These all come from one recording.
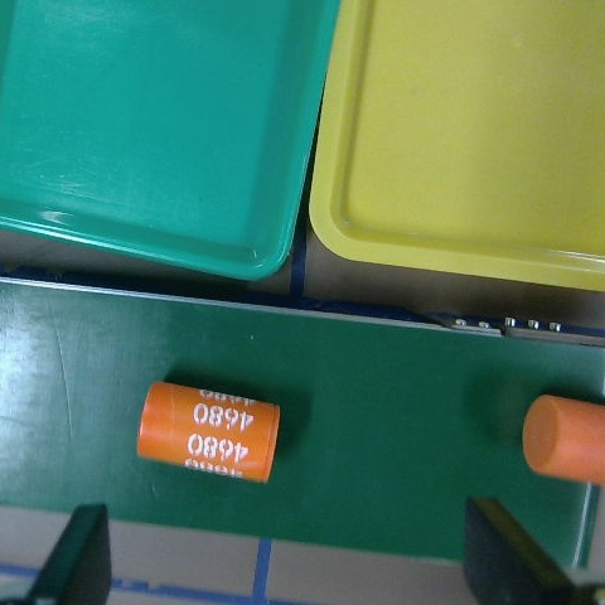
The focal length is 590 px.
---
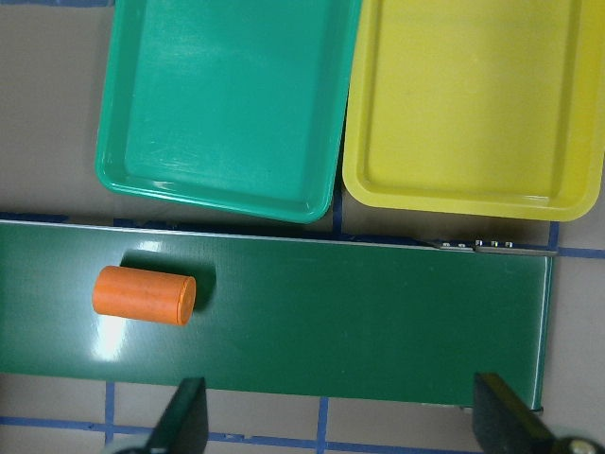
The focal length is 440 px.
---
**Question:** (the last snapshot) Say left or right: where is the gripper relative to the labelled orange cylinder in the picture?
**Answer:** Right

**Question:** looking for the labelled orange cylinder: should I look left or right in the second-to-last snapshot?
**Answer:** Left

